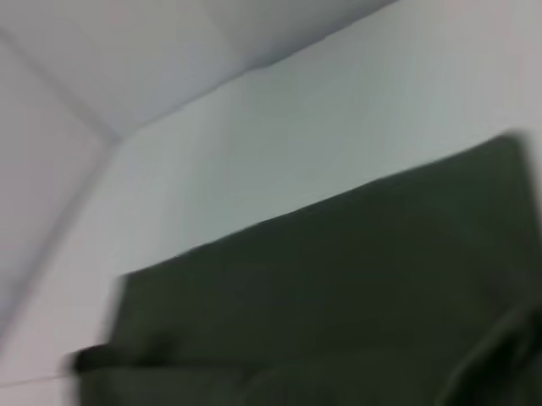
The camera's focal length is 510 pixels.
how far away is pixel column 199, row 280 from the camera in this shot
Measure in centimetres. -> Relative to the camera, pixel column 199, row 280 sits at a depth of 58.7 cm.
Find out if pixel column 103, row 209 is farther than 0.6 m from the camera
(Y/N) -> Y.
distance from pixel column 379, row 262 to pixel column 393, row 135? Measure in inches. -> As the crow flies, pixel column 379, row 262 to pixel column 393, row 135 is 6.8 in.
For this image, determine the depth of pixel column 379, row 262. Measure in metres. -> The estimated depth of pixel column 379, row 262 from the camera is 0.440 m.
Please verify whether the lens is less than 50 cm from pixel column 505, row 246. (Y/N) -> Y.
